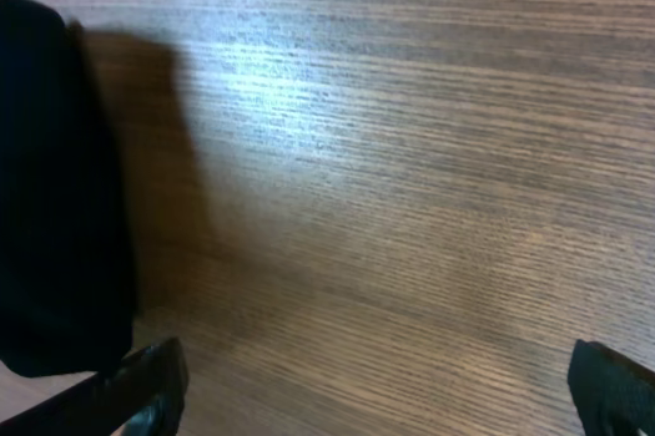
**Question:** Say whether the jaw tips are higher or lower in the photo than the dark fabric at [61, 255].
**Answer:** lower

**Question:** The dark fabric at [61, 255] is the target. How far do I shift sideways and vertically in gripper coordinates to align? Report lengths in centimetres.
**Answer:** left: 14.8 centimetres and down: 2.3 centimetres

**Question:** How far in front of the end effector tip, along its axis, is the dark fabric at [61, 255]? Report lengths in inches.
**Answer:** 3.3 inches

